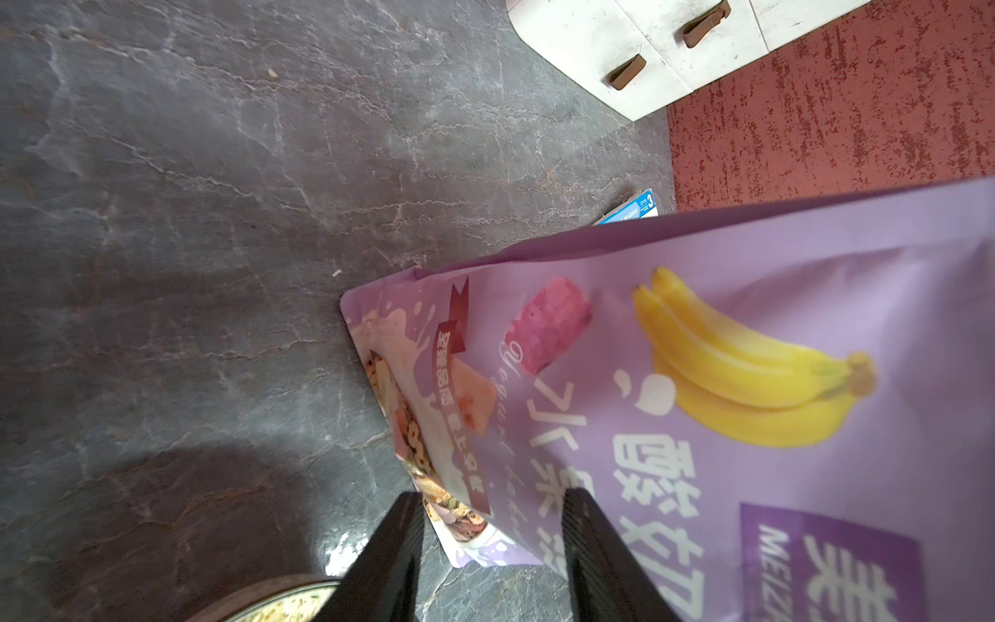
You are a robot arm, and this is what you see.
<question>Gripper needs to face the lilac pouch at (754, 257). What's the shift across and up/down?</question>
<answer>4.9 centimeters to the right / 6.6 centimeters up</answer>
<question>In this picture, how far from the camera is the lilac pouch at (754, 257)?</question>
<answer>6.6 centimeters</answer>
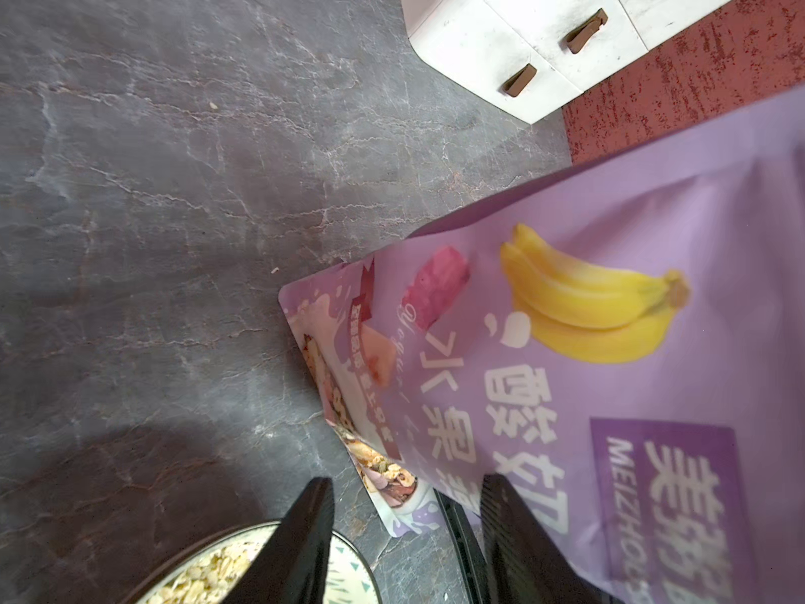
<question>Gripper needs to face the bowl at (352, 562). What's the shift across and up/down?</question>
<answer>2.4 centimeters to the left / 7.2 centimeters down</answer>
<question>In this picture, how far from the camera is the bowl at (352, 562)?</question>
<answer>14.6 centimeters</answer>
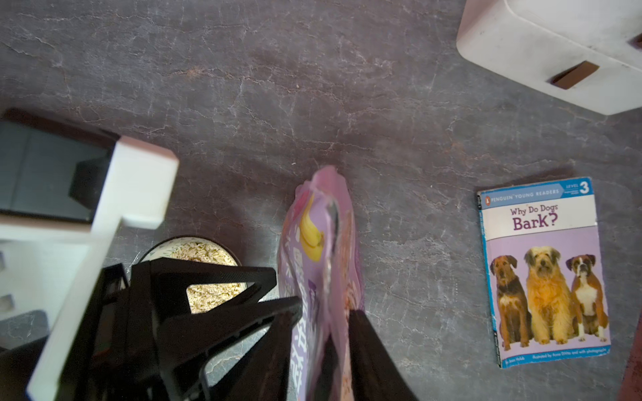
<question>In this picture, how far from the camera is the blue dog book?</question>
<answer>31.1 centimeters</answer>
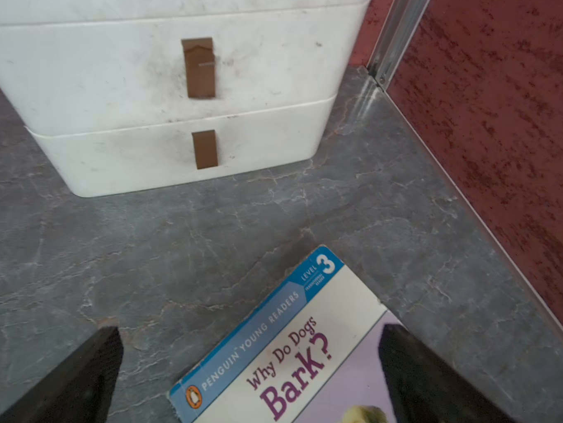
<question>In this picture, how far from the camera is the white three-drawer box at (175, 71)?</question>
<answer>19.7 centimeters</answer>
